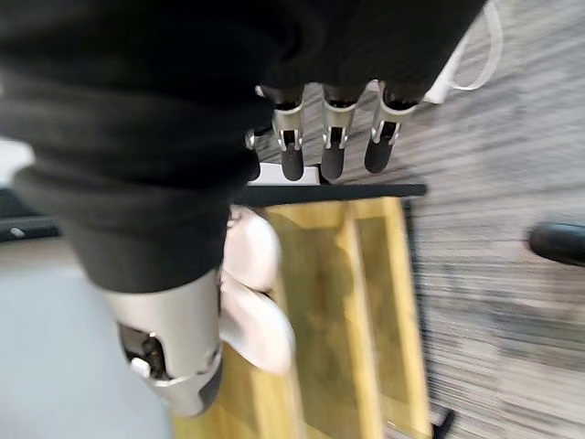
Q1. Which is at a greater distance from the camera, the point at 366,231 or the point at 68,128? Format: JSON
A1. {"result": "point at 366,231"}

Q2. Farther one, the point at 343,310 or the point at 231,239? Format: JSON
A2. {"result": "point at 343,310"}

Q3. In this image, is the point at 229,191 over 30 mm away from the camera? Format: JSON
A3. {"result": true}

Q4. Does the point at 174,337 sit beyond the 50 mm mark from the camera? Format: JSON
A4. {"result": true}

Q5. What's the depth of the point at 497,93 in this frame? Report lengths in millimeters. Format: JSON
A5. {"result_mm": 537}

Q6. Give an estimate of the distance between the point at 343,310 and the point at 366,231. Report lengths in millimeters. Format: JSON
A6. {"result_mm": 219}

